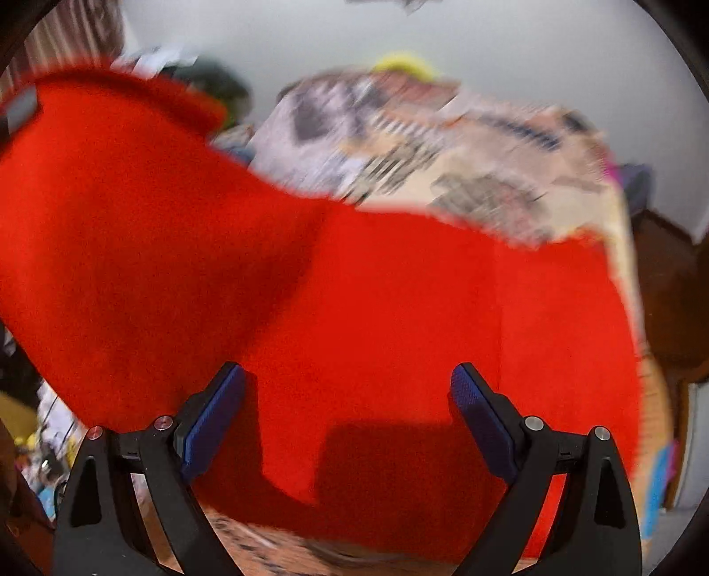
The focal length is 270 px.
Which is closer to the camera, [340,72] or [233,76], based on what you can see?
[340,72]

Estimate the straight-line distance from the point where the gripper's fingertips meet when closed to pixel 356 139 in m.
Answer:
0.399

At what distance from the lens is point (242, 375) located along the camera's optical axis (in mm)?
106

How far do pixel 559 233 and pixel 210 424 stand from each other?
1.479 ft

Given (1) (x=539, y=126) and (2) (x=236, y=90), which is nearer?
(1) (x=539, y=126)

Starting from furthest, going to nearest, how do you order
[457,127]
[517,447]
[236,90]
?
[236,90], [457,127], [517,447]

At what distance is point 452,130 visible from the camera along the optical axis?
404 mm

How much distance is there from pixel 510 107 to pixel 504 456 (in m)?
0.595

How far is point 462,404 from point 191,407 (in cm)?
10.0

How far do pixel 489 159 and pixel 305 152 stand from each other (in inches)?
12.50

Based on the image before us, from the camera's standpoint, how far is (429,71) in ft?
2.877

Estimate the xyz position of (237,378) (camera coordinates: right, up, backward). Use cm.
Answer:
(-4.4, -3.4, -10.1)

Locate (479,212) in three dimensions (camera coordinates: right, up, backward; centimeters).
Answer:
(14.5, 8.9, -26.2)

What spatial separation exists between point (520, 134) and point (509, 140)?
35 millimetres

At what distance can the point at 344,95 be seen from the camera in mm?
439

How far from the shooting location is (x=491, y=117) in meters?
0.379

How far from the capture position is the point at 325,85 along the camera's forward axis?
45.3 cm

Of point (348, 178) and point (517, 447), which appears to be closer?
point (517, 447)

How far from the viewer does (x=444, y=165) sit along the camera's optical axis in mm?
384

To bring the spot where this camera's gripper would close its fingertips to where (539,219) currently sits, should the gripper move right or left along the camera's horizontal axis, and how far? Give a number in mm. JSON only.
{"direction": "right", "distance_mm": 283}

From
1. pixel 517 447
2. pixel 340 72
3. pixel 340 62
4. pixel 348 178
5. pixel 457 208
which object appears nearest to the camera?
pixel 517 447

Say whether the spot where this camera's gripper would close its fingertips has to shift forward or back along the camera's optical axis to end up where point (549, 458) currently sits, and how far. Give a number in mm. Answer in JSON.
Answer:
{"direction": "back", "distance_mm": 81}

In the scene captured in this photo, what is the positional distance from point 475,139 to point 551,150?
161 mm

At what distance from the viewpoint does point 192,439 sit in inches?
2.43

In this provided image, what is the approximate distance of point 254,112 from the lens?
1.333 metres

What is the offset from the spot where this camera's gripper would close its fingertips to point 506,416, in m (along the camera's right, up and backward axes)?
(0.051, -0.003, 0.059)

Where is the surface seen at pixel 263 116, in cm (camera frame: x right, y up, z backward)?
(-49.8, 107.1, -134.8)
